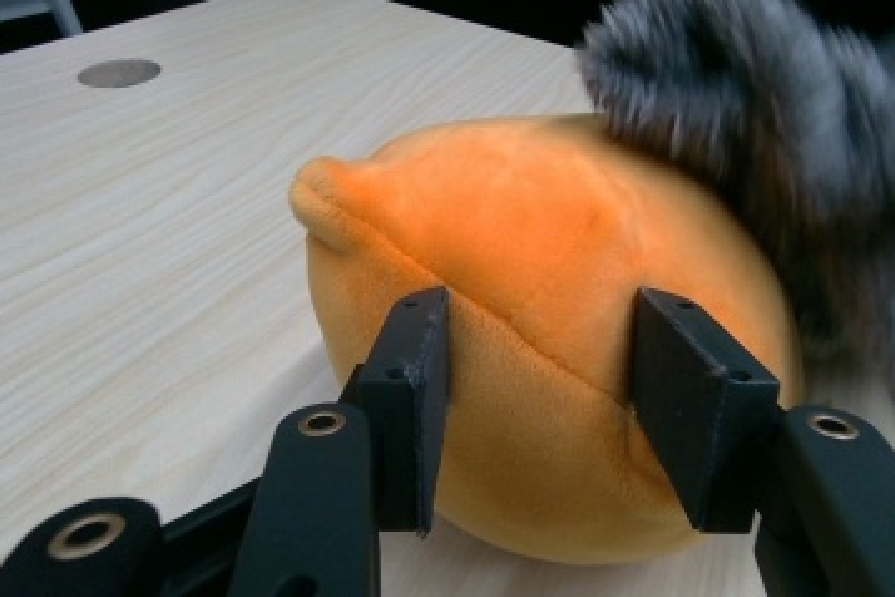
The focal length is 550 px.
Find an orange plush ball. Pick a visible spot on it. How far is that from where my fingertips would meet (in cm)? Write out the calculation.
Where the fingertips would meet: at (540, 332), depth ≈ 11.4 cm
Orange plush ball: at (527, 359), depth ≈ 9.4 cm
Forward = object depth - fingertip depth = 9.4 - 11.4 = -2.0 cm
Right of the fingertips ≈ -0.4 cm
Down from the fingertips ≈ 0.3 cm
Straight-line distance = sqrt(forward^2 + right^2 + down^2) = sqrt((-2.0)^2 + (-0.4)^2 + 0.3^2) = 2.1 cm
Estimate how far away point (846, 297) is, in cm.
12.4
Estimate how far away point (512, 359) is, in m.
0.094
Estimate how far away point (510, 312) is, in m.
0.095
